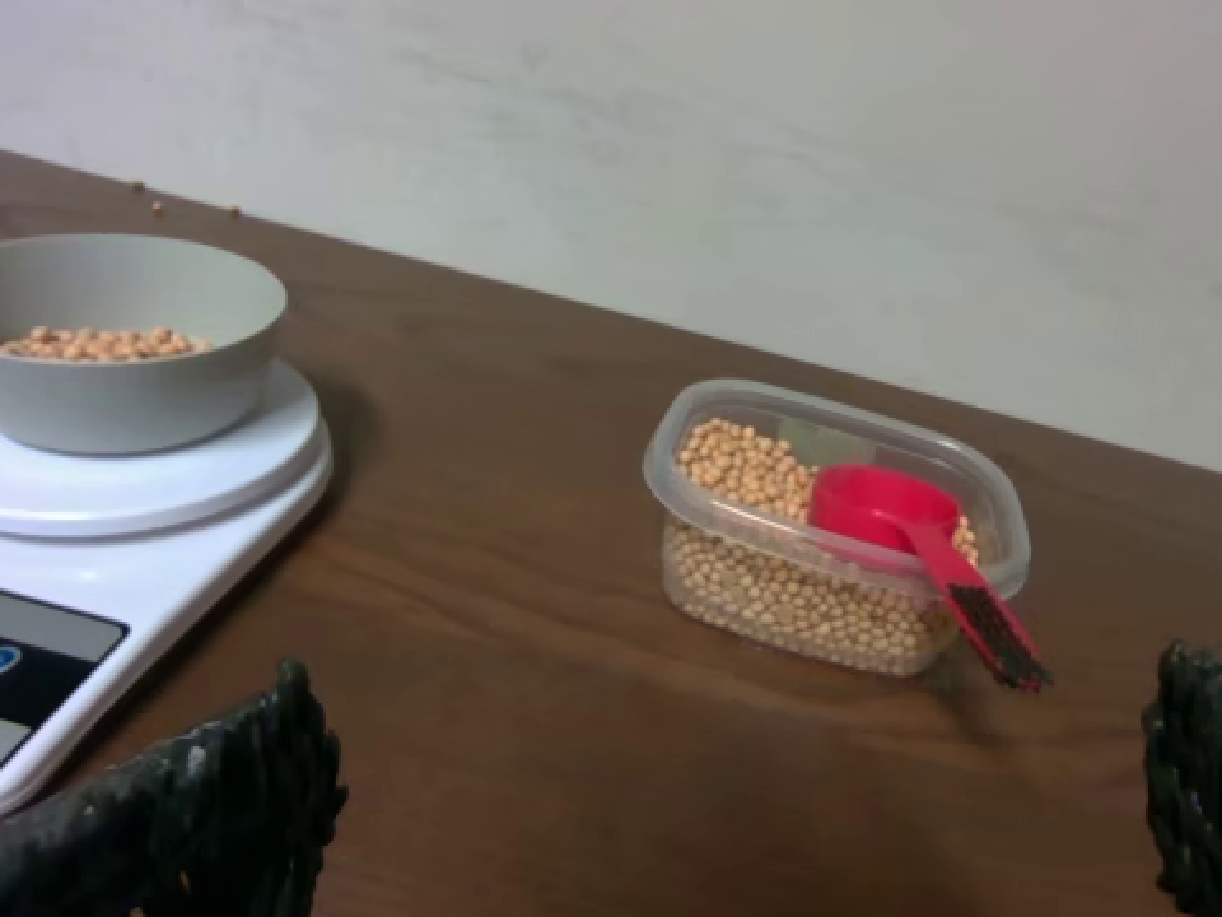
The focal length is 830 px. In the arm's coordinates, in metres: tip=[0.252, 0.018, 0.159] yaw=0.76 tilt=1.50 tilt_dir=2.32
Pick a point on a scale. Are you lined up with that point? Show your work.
Scale: at (72, 551)
Going straight down, the gripper lands: below the image
Offset right in the image ~ -0.207 m
Offset up in the image ~ 0.166 m
Image right, in the arm's axes = (cos(yaw), sin(yaw)) = (cos(0.76), sin(0.76)) = (0.725, 0.689)
Image up, in the arm's axes = (-sin(yaw), cos(yaw)) = (-0.689, 0.725)
Move = offset right * image right + offset up * image up = -0.207 * (0.725, 0.689) + 0.166 * (-0.689, 0.725) = (-0.264, -0.022) m
New position = tip + move = (0.252, 0.018) + (-0.264, -0.022) = (-0.012, -0.004) m
Length of the move = sqrt((-0.264)**2 + (-0.022)**2) = 0.265 m
Lined up (within 0.02 m)? 0.265 >= 0.02, so no
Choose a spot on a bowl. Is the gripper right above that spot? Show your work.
Bowl: at (95, 337)
Going straight down, the gripper lands: below the image
Offset right in the image ~ -0.250 m
Offset up in the image ~ 0.253 m
Image right, in the arm's axes = (cos(yaw), sin(yaw)) = (cos(0.76), sin(0.76)) = (0.725, 0.689)
Image up, in the arm's axes = (-sin(yaw), cos(yaw)) = (-0.689, 0.725)
Move = offset right * image right + offset up * image up = -0.250 * (0.725, 0.689) + 0.253 * (-0.689, 0.725) = (-0.356, 0.011) m
New position = tip + move = (0.252, 0.018) + (-0.356, 0.011) = (-0.104, 0.029) m
Length of the move = sqrt((-0.356)**2 + 0.011**2) = 0.356 m
Lined up (within 0.02 m)? 0.356 >= 0.02, so no
